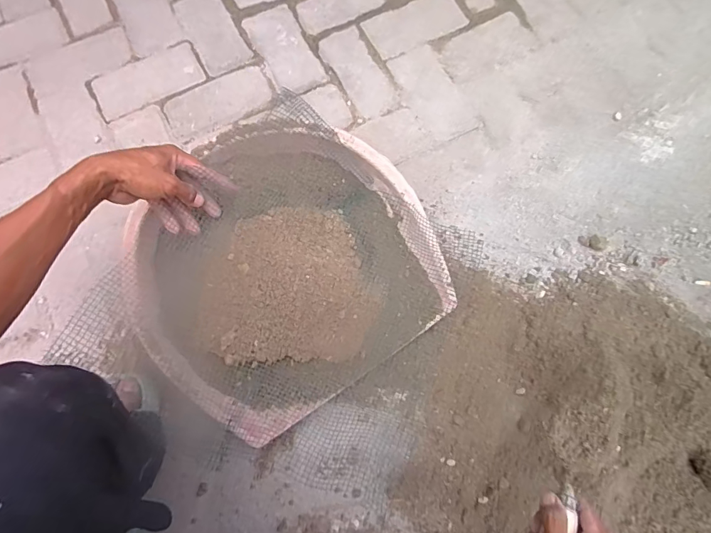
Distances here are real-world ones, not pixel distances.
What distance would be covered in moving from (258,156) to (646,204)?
2.241 feet

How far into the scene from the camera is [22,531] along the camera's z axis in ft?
0.64

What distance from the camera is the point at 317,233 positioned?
62.4 centimetres

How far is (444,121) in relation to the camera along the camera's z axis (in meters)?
0.80

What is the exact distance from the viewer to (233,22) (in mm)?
844

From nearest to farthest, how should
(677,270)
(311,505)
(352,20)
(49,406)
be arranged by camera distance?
(49,406) → (311,505) → (677,270) → (352,20)

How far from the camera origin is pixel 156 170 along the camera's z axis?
18.69 inches

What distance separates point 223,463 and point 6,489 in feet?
1.48

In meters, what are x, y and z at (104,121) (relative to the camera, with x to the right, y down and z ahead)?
(-0.475, -0.275, 0.790)

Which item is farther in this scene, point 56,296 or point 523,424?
point 56,296

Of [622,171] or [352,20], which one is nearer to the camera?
[622,171]

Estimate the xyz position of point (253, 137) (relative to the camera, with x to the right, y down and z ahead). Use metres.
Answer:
(-0.159, -0.202, 0.653)

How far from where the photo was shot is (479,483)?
23.88 inches

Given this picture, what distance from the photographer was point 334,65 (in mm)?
824

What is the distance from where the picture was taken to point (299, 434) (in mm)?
617

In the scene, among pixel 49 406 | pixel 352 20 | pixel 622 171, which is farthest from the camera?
pixel 352 20

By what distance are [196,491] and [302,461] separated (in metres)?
0.15

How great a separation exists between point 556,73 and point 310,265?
0.65 meters

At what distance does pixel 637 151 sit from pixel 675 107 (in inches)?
5.42

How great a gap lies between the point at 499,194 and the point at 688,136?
38.1 cm

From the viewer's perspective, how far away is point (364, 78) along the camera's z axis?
0.82 m

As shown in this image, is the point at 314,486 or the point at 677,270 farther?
the point at 677,270

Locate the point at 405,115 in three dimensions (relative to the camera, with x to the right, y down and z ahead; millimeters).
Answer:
(95, -290, 804)
